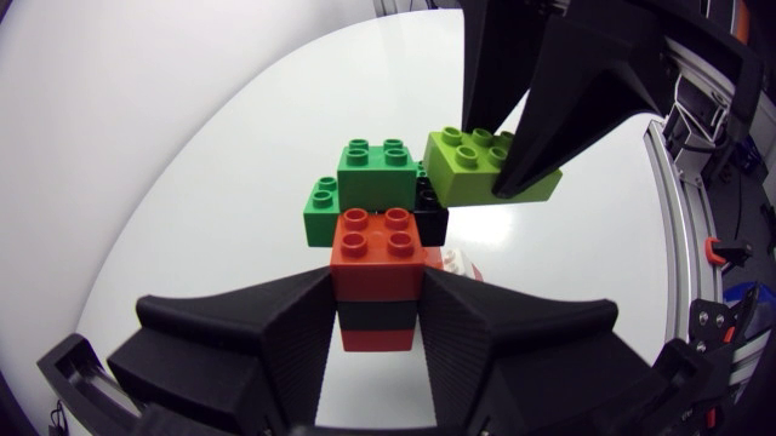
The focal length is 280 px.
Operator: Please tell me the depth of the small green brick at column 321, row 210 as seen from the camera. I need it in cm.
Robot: 11.3 centimetres
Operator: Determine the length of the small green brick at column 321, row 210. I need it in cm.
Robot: 3.1 centimetres
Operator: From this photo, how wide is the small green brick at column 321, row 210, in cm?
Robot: 1.5 centimetres
